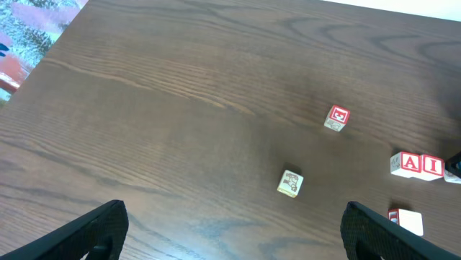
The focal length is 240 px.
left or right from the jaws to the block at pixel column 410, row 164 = Right
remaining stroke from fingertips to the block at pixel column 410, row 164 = 0.233 m
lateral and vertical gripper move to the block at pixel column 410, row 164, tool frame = Right by 0.280 m, then down by 0.136 m
